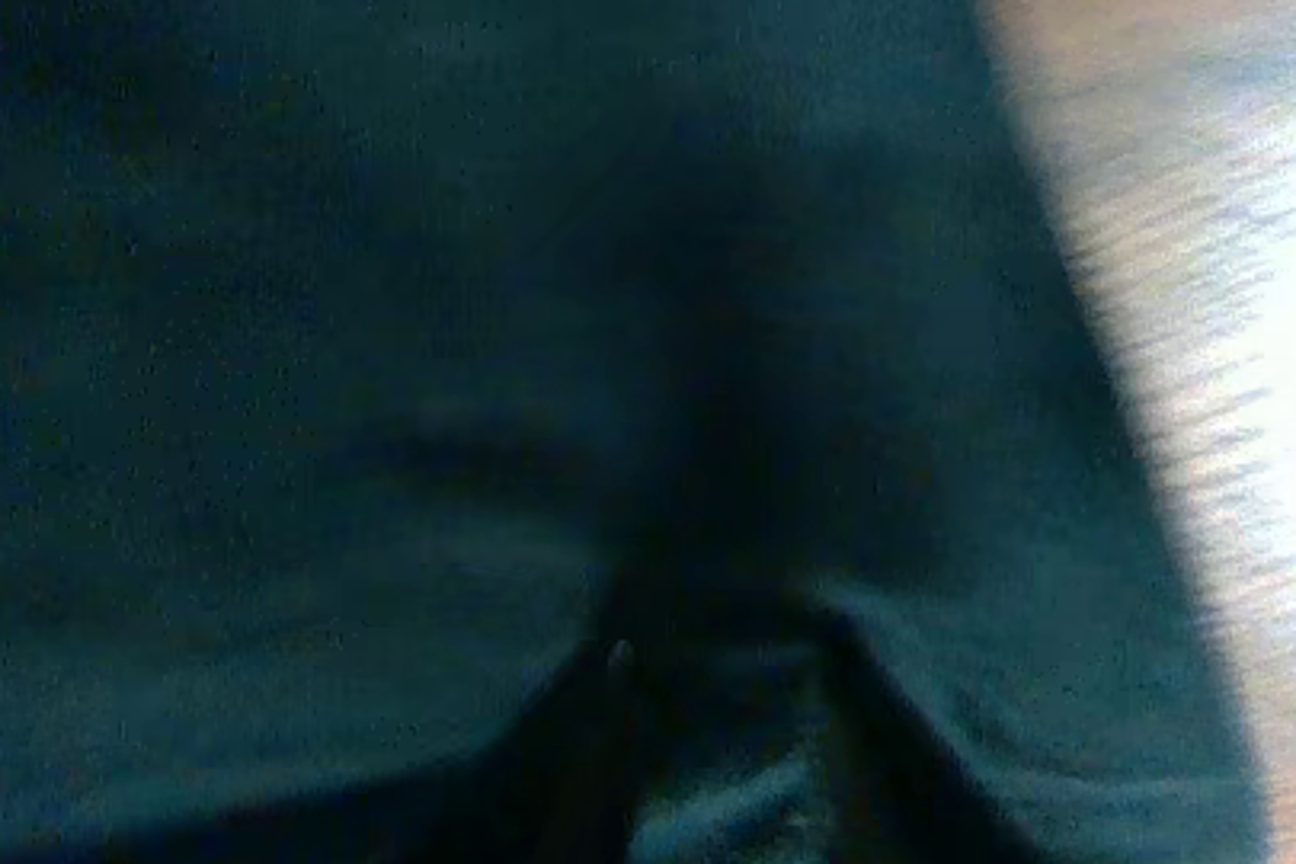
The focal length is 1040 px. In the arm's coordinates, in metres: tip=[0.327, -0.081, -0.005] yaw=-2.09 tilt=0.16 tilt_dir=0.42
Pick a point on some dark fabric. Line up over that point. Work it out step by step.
Dark fabric: pixel (382, 251)
Where the gripper would land: (715, 697)
Error right in the picture ≈ -0.027 m
Error up in the picture ≈ 0.041 m
Picture right, in the arm's axes = (cos(yaw), sin(yaw)) = (cos(-2.09), sin(-2.09)) = (-0.496, -0.868)
Picture up, in the arm's axes = (-sin(yaw), cos(yaw)) = (0.868, -0.496)
Move = error right * picture right + error up * picture up = -0.027 * (-0.496, -0.868) + 0.041 * (0.868, -0.496) = (0.049, 0.003) m
Target = tip + move = (0.327, -0.081) + (0.049, 0.003) = (0.376, -0.078) m
Distance to move = sqrt(0.049^2 + 0.003^2) = 0.049 m
Already lined up (within 0.02 m)? 0.049 >= 0.02, so no
